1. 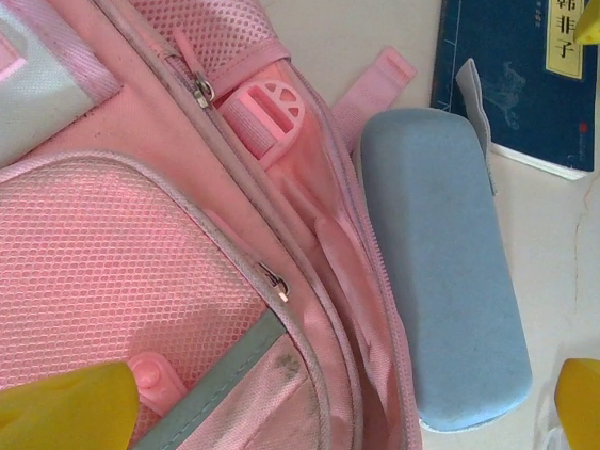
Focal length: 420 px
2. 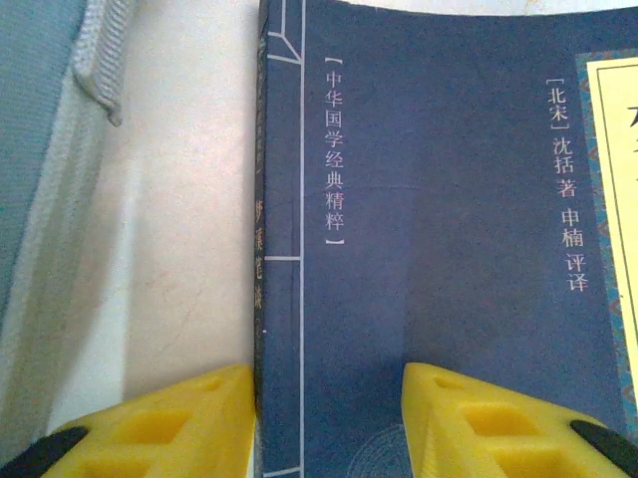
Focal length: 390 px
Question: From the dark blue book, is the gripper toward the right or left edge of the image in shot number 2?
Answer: left

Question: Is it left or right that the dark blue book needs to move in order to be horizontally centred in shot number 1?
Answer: left

